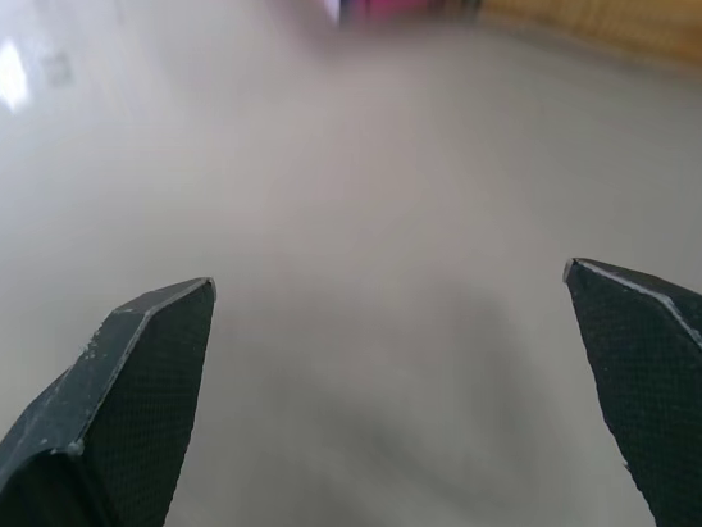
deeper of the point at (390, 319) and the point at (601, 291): the point at (390, 319)
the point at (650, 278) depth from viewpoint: 8.2 centimeters
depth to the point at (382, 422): 10.9 centimeters
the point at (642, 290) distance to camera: 7.7 centimeters
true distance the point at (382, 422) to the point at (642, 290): 5.8 centimeters
